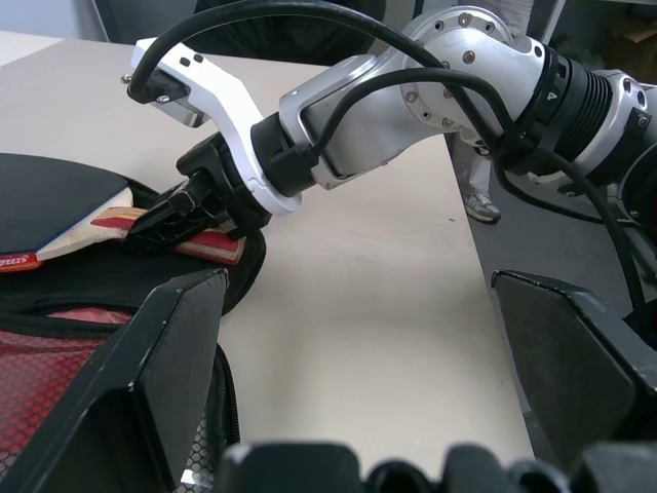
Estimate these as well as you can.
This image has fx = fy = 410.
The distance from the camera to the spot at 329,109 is 20.4 cm.
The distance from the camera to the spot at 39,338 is 20.5 cm.
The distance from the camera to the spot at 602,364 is 6.4 cm.
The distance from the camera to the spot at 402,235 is 33.2 cm.
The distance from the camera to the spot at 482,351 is 25.1 cm.
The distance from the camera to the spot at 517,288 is 9.3 cm.
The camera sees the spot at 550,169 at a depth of 22.2 cm.
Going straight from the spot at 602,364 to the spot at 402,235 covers 27.0 cm.
